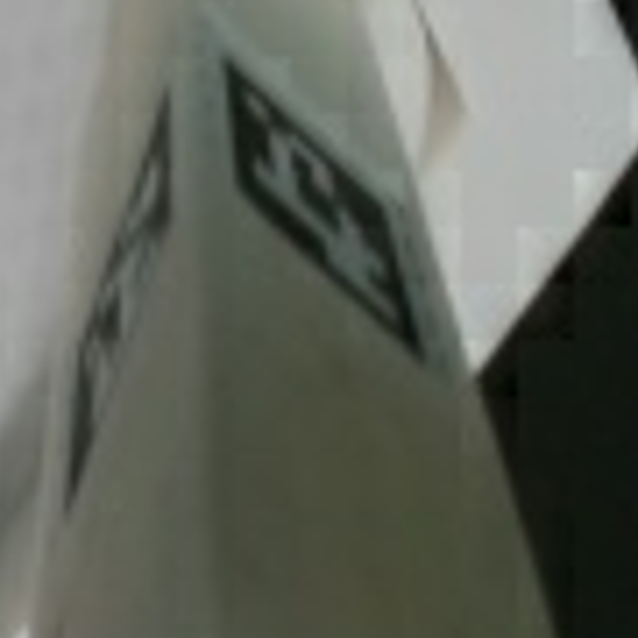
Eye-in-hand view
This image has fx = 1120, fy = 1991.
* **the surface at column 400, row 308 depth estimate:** 10.4 centimetres
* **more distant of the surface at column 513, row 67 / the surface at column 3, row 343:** the surface at column 3, row 343
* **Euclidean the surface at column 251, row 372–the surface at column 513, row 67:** 9.9 centimetres
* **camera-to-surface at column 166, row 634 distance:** 6.4 centimetres
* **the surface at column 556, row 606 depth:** 22.7 centimetres
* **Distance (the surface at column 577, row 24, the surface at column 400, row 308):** 7.4 centimetres
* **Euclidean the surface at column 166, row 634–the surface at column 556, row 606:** 17.3 centimetres
